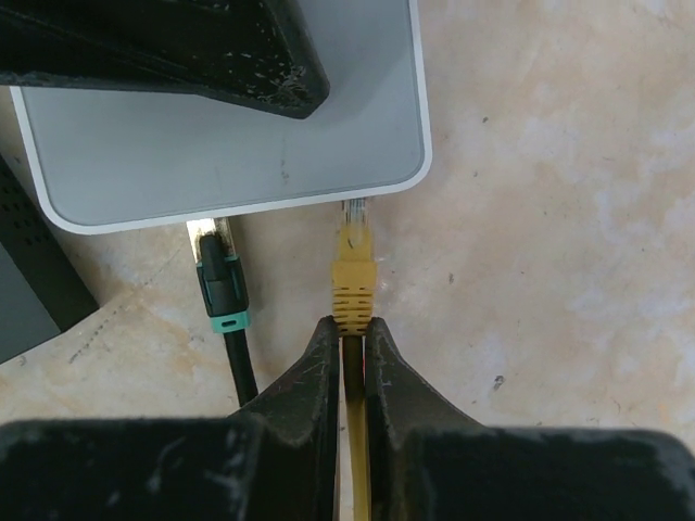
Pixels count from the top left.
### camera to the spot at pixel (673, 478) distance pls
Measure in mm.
Roughly 31 mm from the viewpoint.

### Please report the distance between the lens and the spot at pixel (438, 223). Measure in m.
Around 0.158 m.

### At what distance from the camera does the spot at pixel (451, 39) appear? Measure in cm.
The spot at pixel (451, 39) sits about 14.9 cm away.

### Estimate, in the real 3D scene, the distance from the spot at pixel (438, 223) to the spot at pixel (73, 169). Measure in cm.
Best guess: 10.7 cm.

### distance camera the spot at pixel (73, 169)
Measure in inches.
Roughly 4.7 in.

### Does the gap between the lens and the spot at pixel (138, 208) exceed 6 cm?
Yes.

